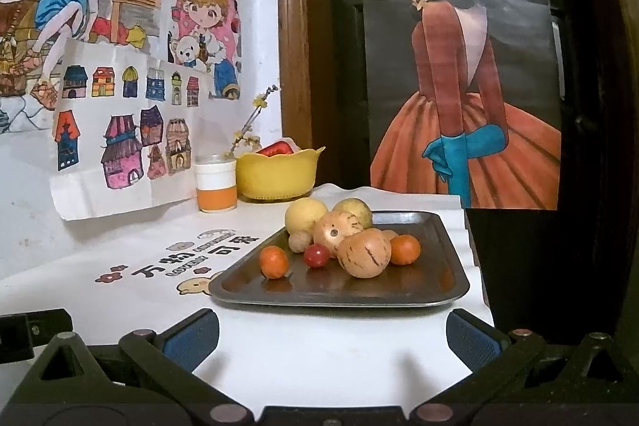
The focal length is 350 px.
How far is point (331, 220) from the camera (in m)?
0.356
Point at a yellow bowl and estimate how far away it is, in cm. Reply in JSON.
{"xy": [277, 177], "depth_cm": 67.3}
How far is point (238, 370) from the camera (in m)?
0.182
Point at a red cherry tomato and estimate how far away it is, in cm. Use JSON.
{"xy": [316, 256], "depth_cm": 33.4}
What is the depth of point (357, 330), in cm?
22.2
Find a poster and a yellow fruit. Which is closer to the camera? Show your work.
Poster: at (465, 94), depth ≈ 90.8 cm
Yellow fruit: at (303, 211), depth ≈ 41.2 cm
Depths: 41.2 < 90.8
Closer: yellow fruit
